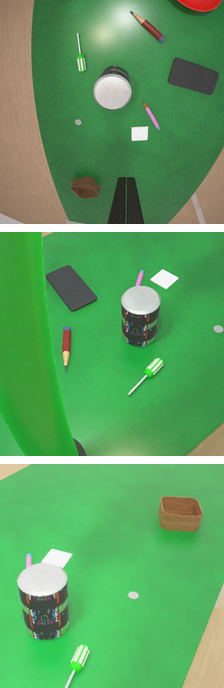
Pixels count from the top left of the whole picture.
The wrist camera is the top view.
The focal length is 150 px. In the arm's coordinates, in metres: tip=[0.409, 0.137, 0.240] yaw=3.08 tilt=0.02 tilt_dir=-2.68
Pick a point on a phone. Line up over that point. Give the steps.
Phone: pixel (192, 76)
Where the gripper would land: (124, 92)
Gap right in the picture ≈ 0.186 m
Gap up in the picture ≈ 0.011 m
Picture right, in the arm's axes = (cos(yaw), sin(yaw)) = (cos(3.08), sin(3.08)) = (-0.998, 0.062)
Picture up, in the arm's axes = (-sin(yaw), cos(yaw)) = (-0.062, -0.998)
Move = gap right * picture right + gap up * picture up = 0.186 * (-0.998, 0.062) + 0.011 * (-0.062, -0.998) = (-0.186, 0.001) m
Target = tip + move = (0.409, 0.137) + (-0.186, 0.001) = (0.223, 0.138) m
Distance to move = sqrt((-0.186)^2 + 0.001^2) = 0.186 m
Lined up already (within 0.02 m)? 0.186 >= 0.02, so no
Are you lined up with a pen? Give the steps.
Pen: pixel (151, 116)
Where the gripper would land: (124, 92)
Gap right in the picture ≈ 0.078 m
Gap up in the picture ≈ -0.106 m
Picture right, in the arm's axes = (cos(yaw), sin(yaw)) = (cos(3.08), sin(3.08)) = (-0.998, 0.062)
Picture up, in the arm's axes = (-sin(yaw), cos(yaw)) = (-0.062, -0.998)
Move = gap right * picture right + gap up * picture up = 0.078 * (-0.998, 0.062) + (-0.106) * (-0.062, -0.998) = (-0.071, 0.111) m
Target = tip + move = (0.409, 0.137) + (-0.071, 0.111) = (0.338, 0.248) m
Distance to move = sqrt((-0.071)^2 + 0.111^2) = 0.132 m
Lined up (within 0.02 m)? 0.132 >= 0.02, so no
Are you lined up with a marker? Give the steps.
Marker: pixel (150, 28)
Where the gripper would land: (124, 92)
Gap right in the picture ≈ 0.061 m
Gap up in the picture ≈ 0.128 m
Picture right, in the arm's axes = (cos(yaw), sin(yaw)) = (cos(3.08), sin(3.08)) = (-0.998, 0.062)
Picture up, in the arm's axes = (-sin(yaw), cos(yaw)) = (-0.062, -0.998)
Move = gap right * picture right + gap up * picture up = 0.061 * (-0.998, 0.062) + 0.128 * (-0.062, -0.998) = (-0.069, -0.124) m
Target = tip + move = (0.409, 0.137) + (-0.069, -0.124) = (0.340, 0.013) m
Distance to move = sqrt((-0.069)^2 + (-0.124)^2) = 0.142 m
Lined up (within 0.02 m)? 0.142 >= 0.02, so no
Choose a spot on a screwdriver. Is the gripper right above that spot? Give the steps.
Screwdriver: pixel (81, 59)
Where the gripper would land: (124, 92)
Gap right in the picture ≈ -0.104 m
Gap up in the picture ≈ 0.056 m
Picture right, in the arm's axes = (cos(yaw), sin(yaw)) = (cos(3.08), sin(3.08)) = (-0.998, 0.062)
Picture up, in the arm's axes = (-sin(yaw), cos(yaw)) = (-0.062, -0.998)
Move = gap right * picture right + gap up * picture up = -0.104 * (-0.998, 0.062) + 0.056 * (-0.062, -0.998) = (0.100, -0.062) m
Target = tip + move = (0.409, 0.137) + (0.100, -0.062) = (0.509, 0.075) m
Distance to move = sqrt(0.100^2 + (-0.062)^2) = 0.118 m
Lined up (within 0.02 m)? 0.118 >= 0.02, so no
